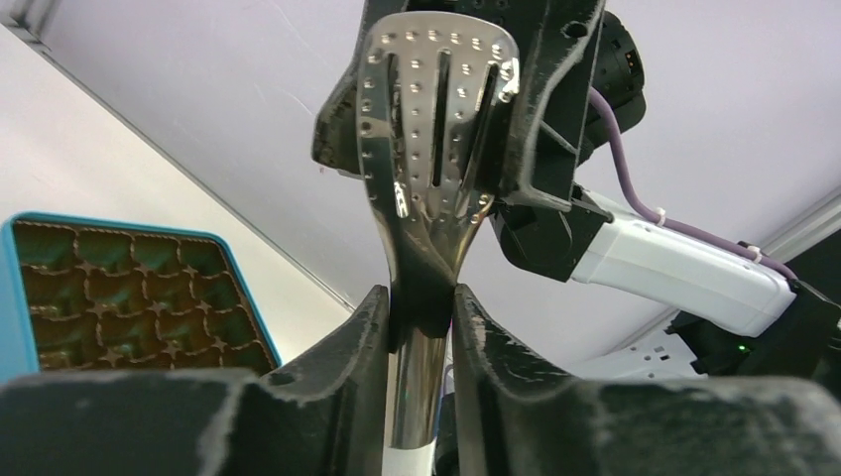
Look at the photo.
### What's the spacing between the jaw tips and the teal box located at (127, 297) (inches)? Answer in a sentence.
Measured from the fingertips, the teal box located at (127, 297) is 13.0 inches away.

